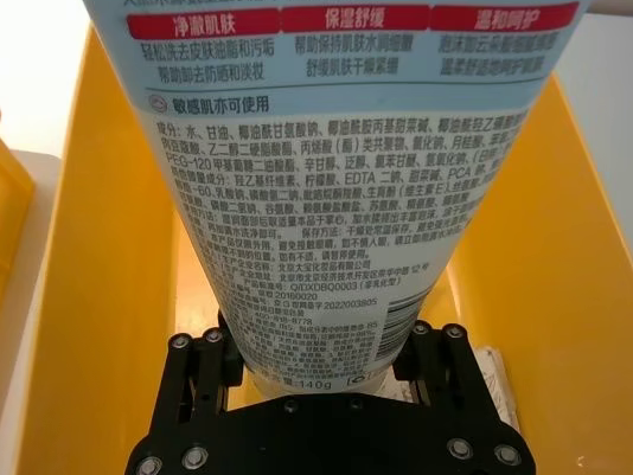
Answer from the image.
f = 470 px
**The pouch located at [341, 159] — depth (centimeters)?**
7.5 cm

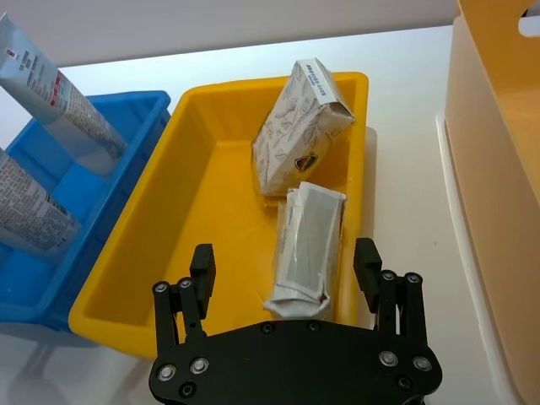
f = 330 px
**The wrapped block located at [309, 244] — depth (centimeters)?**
15.3 cm

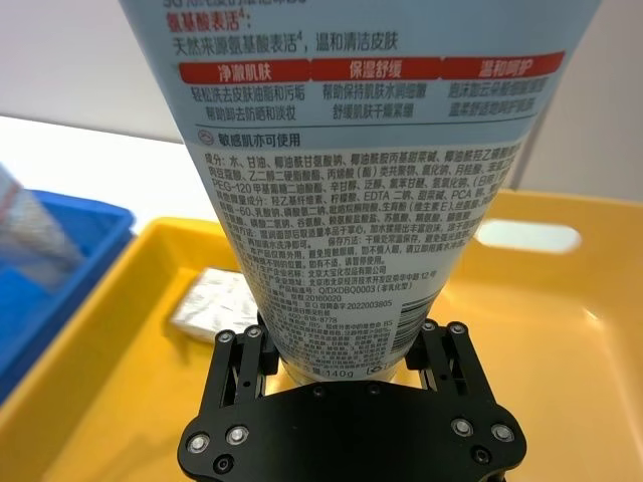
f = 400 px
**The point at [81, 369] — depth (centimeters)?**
30.2 cm

